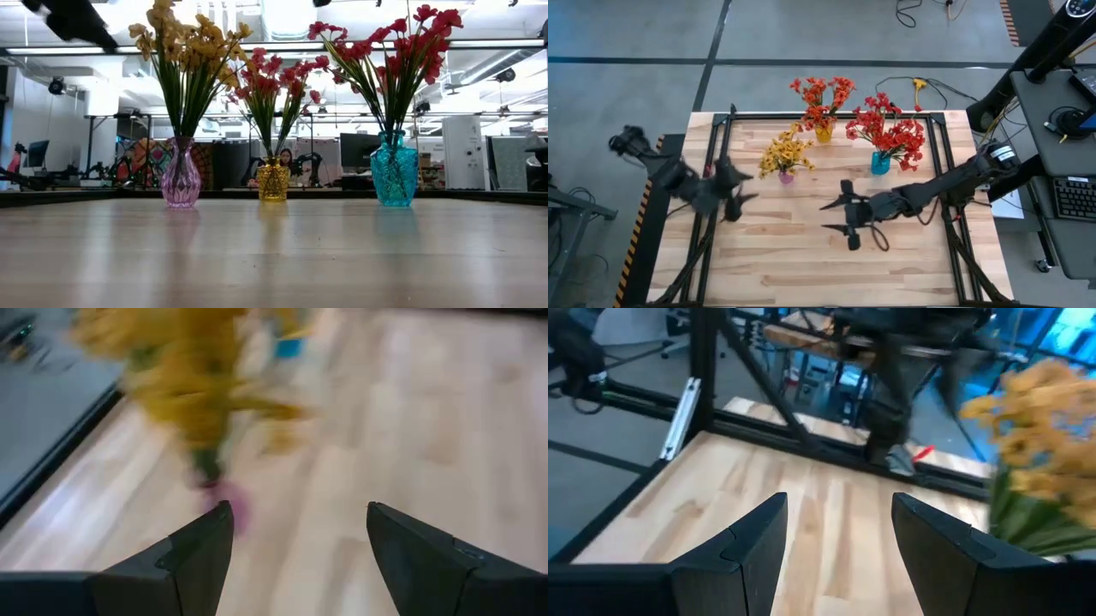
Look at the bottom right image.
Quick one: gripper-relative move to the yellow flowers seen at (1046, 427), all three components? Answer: You'd move 154 millimetres to the right, 7 millimetres up and 100 millimetres forward.
